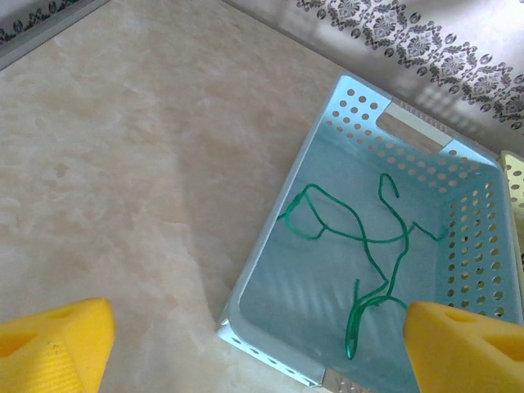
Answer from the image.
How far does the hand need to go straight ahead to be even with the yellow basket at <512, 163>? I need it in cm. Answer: Ignoring sideways offset, the yellow basket at <512, 163> is ahead of the fingertips along the tool axis by 28.7 cm.
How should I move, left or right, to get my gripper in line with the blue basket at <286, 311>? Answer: The side of the gripper that the blue basket at <286, 311> is on is the right.
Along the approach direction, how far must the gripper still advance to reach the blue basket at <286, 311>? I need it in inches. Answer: In the gripper's forward direction, the gap from the tips to the blue basket at <286, 311> measures 5.2 in.
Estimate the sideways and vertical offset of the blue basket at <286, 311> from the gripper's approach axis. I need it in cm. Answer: The alignment correction needed for the blue basket at <286, 311> in gripper coordinates is 2.4 cm right and 13.1 cm down.
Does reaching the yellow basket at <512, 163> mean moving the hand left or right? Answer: The yellow basket at <512, 163> lies to the gripper's right.
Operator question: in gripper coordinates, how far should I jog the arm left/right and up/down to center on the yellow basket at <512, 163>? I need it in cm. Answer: To center the yellow basket at <512, 163> on the tool axis, the gripper moves 29.6 cm right and 5.4 cm down.
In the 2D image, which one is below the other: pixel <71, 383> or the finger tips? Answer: In the 2D image, pixel <71, 383> is below the finger tips.
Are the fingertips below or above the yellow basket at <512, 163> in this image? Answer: The fingertips appear below the yellow basket at <512, 163> in the image.
